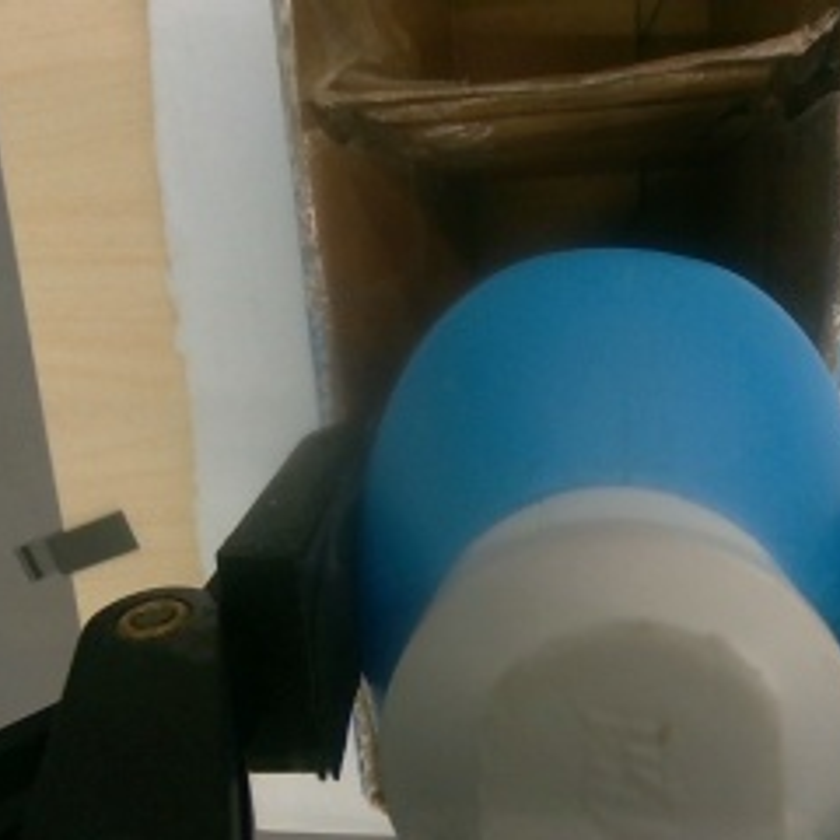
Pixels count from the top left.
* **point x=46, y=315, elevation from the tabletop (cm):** 0.0
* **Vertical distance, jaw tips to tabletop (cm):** 20.4
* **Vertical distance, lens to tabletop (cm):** 31.3
